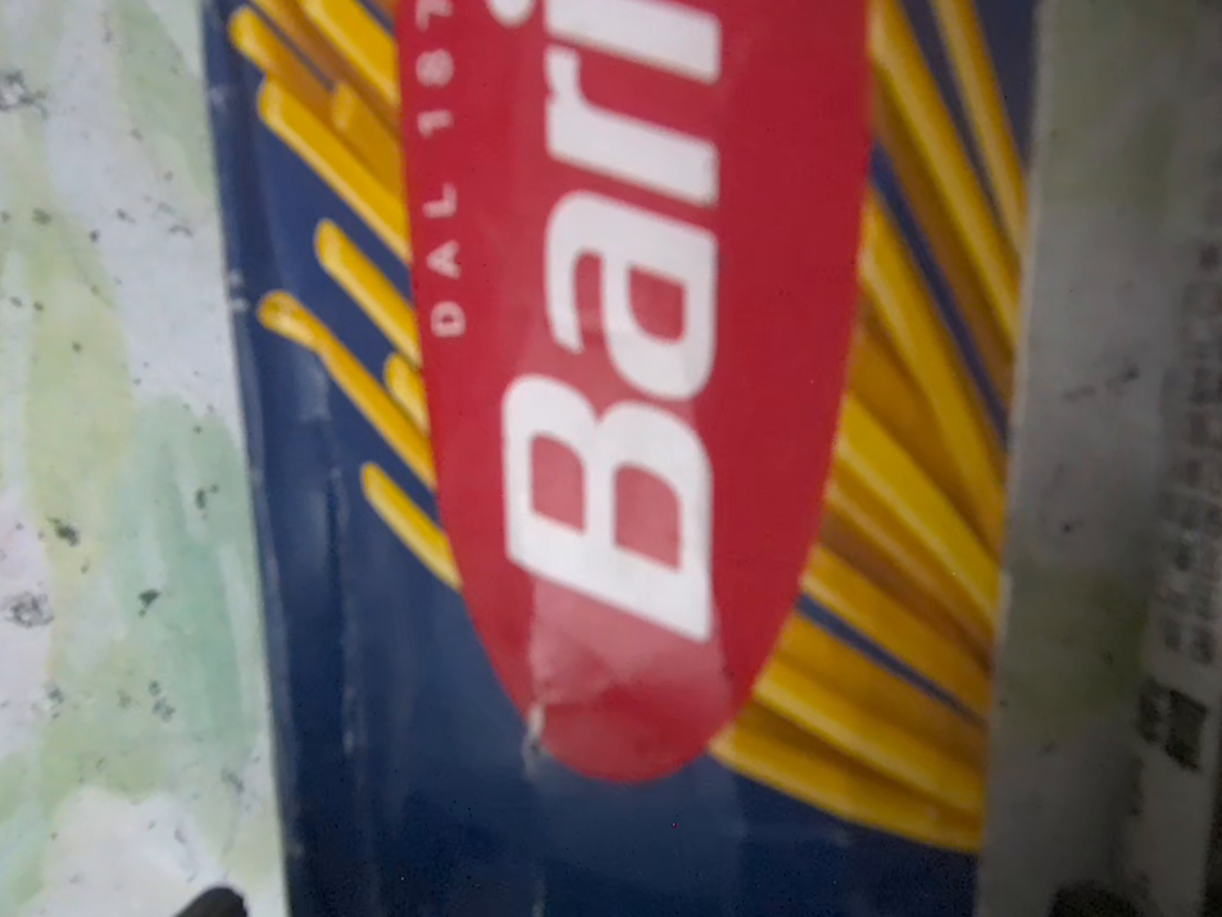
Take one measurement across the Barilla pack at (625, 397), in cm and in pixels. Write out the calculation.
True size ≈ 6.2 cm
Edge pixels: (246, 397), (1007, 397)
Size in the image = 1007 − 246 = 761 px
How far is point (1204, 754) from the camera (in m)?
0.08
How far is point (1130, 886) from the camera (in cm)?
9.3
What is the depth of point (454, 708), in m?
0.07
